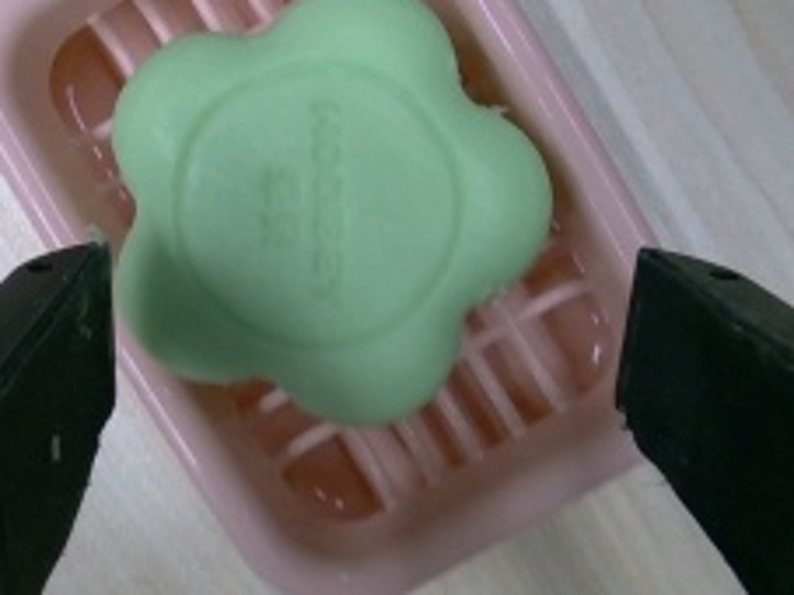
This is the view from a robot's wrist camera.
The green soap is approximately 5.6cm in width.
